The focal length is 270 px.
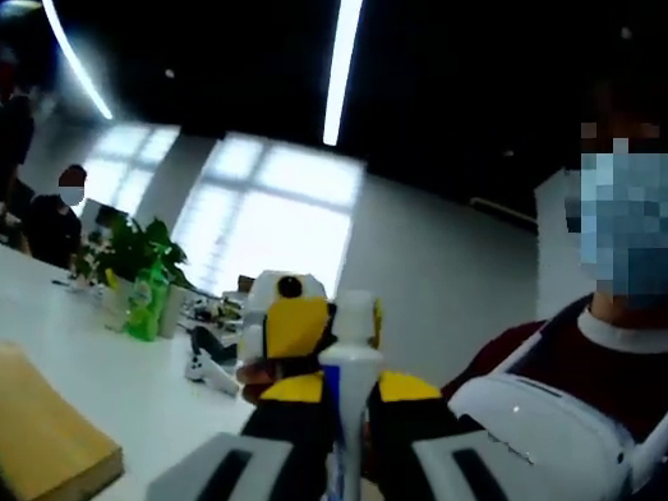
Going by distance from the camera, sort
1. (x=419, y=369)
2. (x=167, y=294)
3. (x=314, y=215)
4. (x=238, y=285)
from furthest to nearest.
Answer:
1. (x=314, y=215)
2. (x=419, y=369)
3. (x=238, y=285)
4. (x=167, y=294)

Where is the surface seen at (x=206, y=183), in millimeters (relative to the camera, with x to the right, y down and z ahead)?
(-1389, -723, 2601)

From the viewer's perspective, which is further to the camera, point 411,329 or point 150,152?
point 150,152

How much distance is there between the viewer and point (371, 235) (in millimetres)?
2544

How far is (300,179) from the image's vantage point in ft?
8.816

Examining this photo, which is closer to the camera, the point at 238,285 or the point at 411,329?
the point at 238,285

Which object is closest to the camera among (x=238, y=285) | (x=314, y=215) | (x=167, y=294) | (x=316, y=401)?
(x=316, y=401)

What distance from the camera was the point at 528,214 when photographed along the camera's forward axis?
2.722m

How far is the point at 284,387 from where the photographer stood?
0.092 m

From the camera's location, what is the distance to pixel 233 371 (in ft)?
2.137

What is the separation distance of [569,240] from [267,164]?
2975mm

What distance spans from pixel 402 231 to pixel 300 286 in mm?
2451

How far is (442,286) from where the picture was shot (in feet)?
7.958

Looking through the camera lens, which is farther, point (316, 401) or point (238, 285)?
point (238, 285)

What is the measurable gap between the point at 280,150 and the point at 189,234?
1324 mm

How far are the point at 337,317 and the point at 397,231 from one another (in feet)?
8.370

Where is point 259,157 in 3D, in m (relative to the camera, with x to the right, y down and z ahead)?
(-0.822, -1.012, 2.739)

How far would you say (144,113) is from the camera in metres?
2.913

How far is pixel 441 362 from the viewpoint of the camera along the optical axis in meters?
2.200

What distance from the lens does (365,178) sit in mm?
2739

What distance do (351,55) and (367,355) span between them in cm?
189.9

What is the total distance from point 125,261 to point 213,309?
475 mm

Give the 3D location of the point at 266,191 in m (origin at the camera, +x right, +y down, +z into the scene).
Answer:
(-0.691, -0.601, 2.613)
